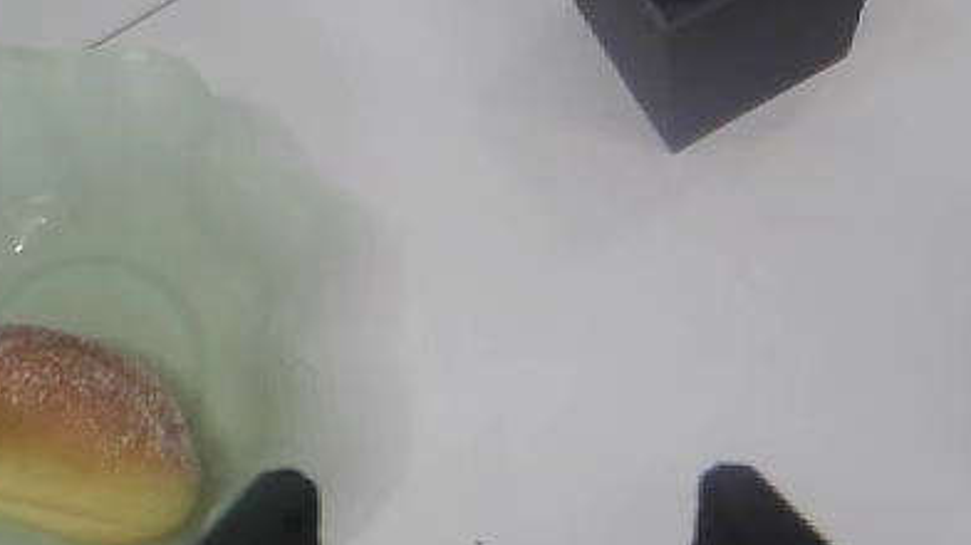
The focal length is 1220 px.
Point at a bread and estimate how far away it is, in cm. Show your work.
Pixel: (18, 422)
Edges: (6, 517), (57, 333)
Span in pixels = sqrt((57 - 6)^2 + (517 - 333)^2) = 191 px
True span: about 5.8 cm
Distance from the camera = focal length * true span / span in pixels = 1220 * 5.8 / 191 = 37.0 cm
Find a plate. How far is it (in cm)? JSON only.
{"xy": [122, 206], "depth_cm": 44.1}
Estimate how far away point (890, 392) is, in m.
0.39
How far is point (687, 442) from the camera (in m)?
0.40
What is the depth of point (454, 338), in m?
0.42
